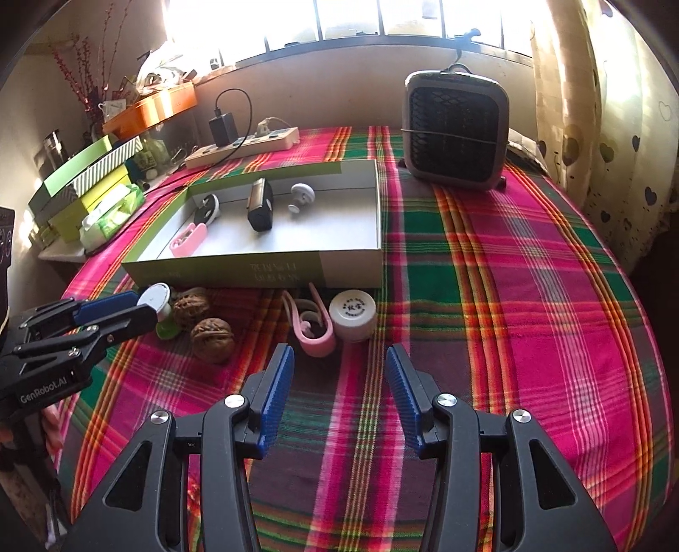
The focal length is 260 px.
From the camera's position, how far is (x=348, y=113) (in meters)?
0.518

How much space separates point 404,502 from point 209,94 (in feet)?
2.744

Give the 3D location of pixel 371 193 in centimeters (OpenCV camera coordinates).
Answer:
(3.5, -9.5, 26.1)

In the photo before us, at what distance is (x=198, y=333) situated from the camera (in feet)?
0.463

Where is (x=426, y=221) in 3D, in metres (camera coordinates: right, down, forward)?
(0.082, -0.059, 0.226)

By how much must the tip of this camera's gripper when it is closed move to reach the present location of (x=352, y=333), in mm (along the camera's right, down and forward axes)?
(7, -10, 13)

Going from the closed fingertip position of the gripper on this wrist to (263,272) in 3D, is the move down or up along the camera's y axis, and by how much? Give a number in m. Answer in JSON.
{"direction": "up", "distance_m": 0.045}

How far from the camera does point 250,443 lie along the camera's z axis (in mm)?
63

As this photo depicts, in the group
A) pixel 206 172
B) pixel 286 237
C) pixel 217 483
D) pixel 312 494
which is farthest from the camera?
pixel 206 172

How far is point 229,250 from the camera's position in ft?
0.747

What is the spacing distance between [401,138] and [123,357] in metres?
0.502

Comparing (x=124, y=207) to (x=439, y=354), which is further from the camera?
(x=124, y=207)

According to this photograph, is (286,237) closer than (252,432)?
No

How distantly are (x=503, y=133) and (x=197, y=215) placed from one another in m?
0.341

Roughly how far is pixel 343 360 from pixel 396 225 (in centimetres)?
13.4

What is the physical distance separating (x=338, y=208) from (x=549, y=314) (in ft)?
0.686

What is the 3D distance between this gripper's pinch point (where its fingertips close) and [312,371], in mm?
25

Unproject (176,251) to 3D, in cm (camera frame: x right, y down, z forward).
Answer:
(-15.7, -3.3, 21.9)

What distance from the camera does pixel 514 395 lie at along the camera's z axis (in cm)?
11.4

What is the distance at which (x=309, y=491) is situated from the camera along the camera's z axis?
0.098m

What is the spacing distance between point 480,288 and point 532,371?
71 mm

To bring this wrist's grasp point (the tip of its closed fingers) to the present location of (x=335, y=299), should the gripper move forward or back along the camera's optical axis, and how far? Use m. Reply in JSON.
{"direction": "forward", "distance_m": 0.024}

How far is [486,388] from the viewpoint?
0.395 feet

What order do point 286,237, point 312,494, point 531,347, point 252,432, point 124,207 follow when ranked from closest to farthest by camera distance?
point 252,432 < point 312,494 < point 531,347 < point 286,237 < point 124,207

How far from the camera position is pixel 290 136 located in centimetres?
42.2

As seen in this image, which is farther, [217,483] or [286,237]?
[286,237]

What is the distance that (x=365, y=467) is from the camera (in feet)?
0.341
